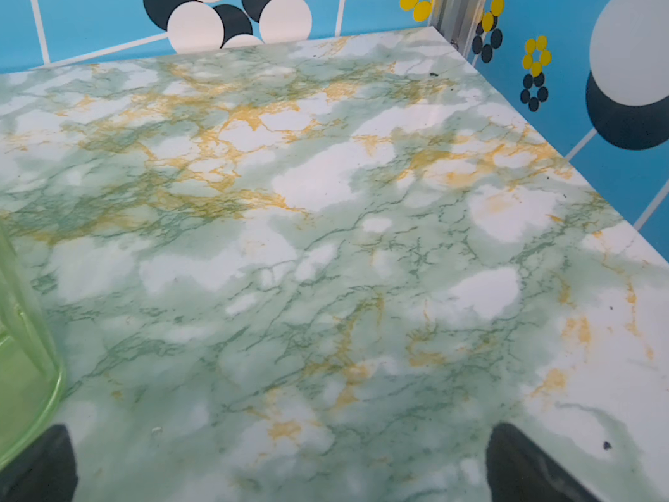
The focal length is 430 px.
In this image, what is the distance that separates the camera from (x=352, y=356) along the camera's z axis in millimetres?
205

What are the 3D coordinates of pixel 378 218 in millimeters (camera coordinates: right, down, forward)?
(25, -19, 259)

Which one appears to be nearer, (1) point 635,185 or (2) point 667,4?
(2) point 667,4

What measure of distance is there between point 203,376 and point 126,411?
0.112ft

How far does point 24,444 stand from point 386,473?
5.71 inches

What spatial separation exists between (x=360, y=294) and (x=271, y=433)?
0.077 m

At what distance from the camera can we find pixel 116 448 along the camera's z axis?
6.69 inches

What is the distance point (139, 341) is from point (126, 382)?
0.018 meters

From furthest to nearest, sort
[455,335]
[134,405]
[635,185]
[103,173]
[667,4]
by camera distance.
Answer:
[635,185] > [667,4] > [103,173] > [455,335] > [134,405]

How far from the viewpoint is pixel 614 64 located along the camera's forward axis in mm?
327

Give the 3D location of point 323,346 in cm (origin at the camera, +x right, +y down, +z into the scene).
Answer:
(-0.6, 4.1, 20.6)

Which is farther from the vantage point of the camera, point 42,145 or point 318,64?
point 318,64

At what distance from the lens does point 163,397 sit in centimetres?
18.4

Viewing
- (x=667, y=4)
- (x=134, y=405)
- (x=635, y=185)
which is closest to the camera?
(x=134, y=405)

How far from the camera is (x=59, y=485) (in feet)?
0.277

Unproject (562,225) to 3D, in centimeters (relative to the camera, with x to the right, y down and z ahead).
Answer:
(13.0, -1.6, 26.8)

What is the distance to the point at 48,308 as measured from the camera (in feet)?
0.661

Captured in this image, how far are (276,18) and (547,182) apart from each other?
11.39 inches

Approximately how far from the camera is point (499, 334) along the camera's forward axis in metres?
0.220

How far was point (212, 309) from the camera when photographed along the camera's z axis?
211 millimetres

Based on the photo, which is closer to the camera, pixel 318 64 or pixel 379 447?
pixel 379 447

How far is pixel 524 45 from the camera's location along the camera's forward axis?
0.398 metres
